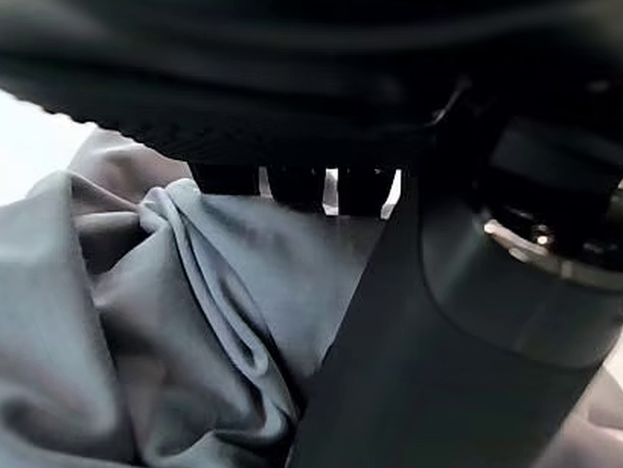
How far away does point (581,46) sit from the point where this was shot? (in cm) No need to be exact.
6cm.

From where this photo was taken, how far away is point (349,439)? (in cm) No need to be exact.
9cm.

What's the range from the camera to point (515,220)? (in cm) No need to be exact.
7cm.

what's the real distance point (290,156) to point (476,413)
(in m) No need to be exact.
0.05m.

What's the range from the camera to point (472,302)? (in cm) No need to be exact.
7cm.

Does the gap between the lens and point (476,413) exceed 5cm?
Yep.

